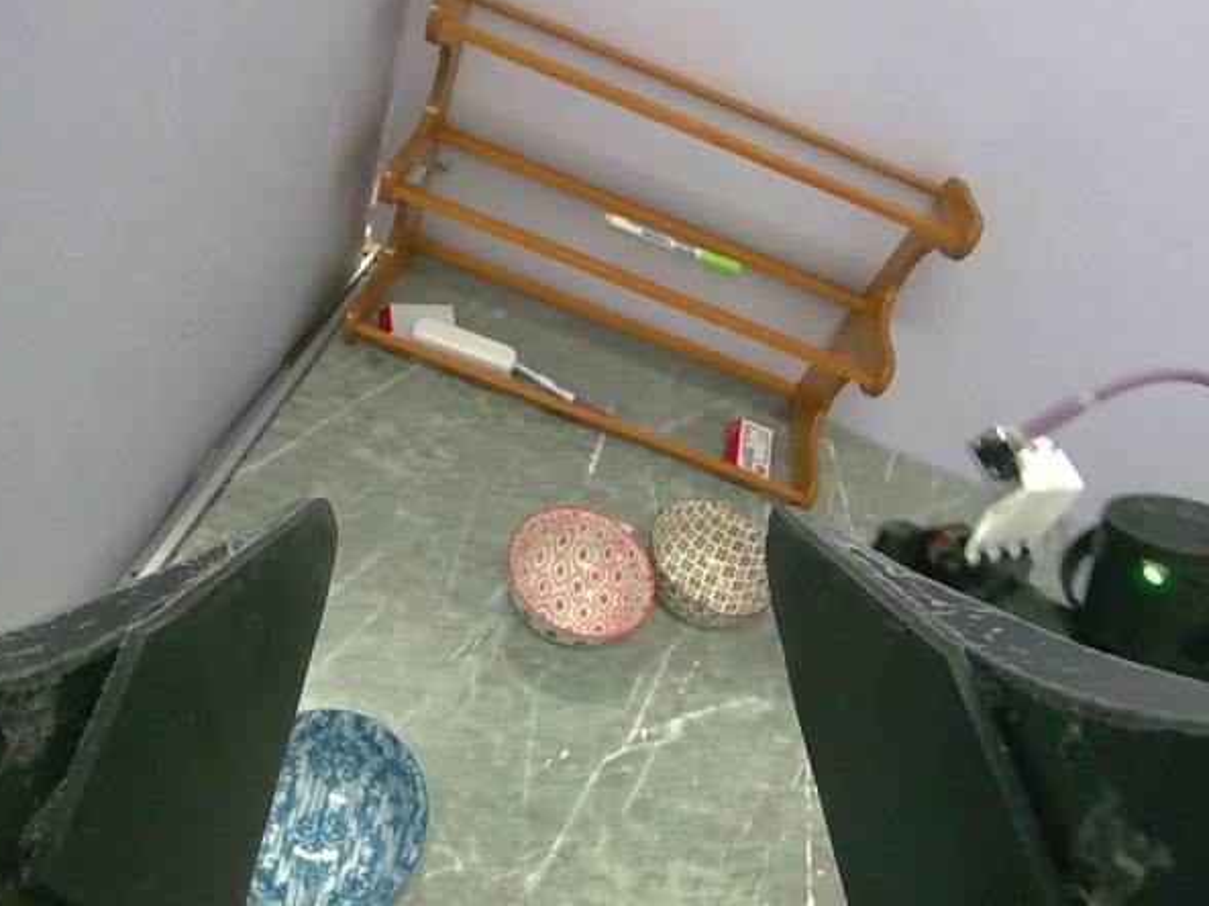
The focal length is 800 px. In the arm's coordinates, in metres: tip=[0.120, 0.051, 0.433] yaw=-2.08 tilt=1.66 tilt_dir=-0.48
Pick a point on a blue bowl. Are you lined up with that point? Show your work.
Blue bowl: at (345, 833)
Where the gripper would land if it went straight down: below the image
Offset right in the image: about 0.006 m
Offset up in the image: about 0.071 m
Image right, in the arm's axes = (cos(yaw), sin(yaw)) = (cos(-2.08), sin(-2.08)) = (-0.487, -0.873)
Image up, in the arm's axes = (-sin(yaw), cos(yaw)) = (0.873, -0.487)
Move = offset right * image right + offset up * image up = 0.006 * (-0.487, -0.873) + 0.071 * (0.873, -0.487) = (0.059, -0.040) m
New position = tip + move = (0.120, 0.051) + (0.059, -0.040) = (0.179, 0.011) m
Length of the move = sqrt(0.059^2 + (-0.040)^2) = 0.071 m
Lined up (within 0.02 m)? 0.071 >= 0.02, so no
